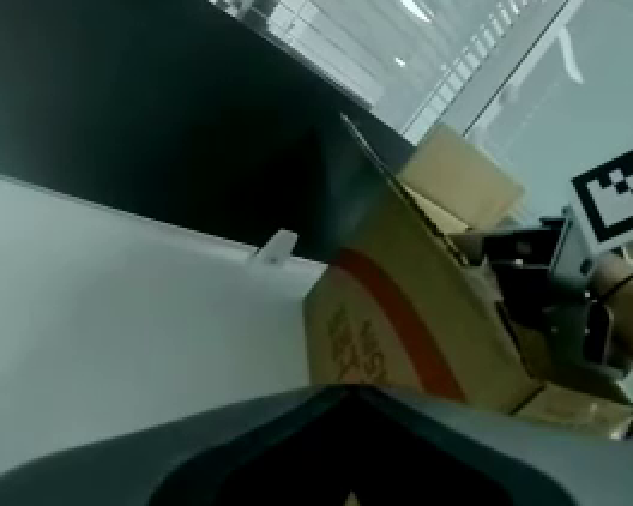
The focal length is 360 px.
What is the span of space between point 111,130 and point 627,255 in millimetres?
450

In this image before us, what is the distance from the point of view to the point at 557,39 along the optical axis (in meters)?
0.516

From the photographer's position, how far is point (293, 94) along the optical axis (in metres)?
0.370

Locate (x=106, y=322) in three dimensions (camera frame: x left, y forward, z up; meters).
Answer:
(0.177, 0.288, -0.062)

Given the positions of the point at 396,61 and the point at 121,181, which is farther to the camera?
the point at 396,61

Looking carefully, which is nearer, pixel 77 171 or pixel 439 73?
pixel 77 171

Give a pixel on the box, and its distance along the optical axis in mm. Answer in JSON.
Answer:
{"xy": [399, 322], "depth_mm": 289}

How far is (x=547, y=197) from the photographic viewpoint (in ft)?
2.913

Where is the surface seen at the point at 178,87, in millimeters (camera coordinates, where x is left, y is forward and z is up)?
(136, 318, 157)

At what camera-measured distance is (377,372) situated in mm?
288

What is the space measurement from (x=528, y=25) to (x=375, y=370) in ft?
1.976

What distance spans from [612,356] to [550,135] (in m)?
0.669

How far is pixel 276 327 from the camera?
423 millimetres

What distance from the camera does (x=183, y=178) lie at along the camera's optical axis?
0.391m

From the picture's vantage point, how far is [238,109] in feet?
1.176

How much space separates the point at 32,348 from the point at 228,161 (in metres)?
0.267

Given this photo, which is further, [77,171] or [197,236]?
[197,236]

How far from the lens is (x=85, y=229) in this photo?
1.120ft
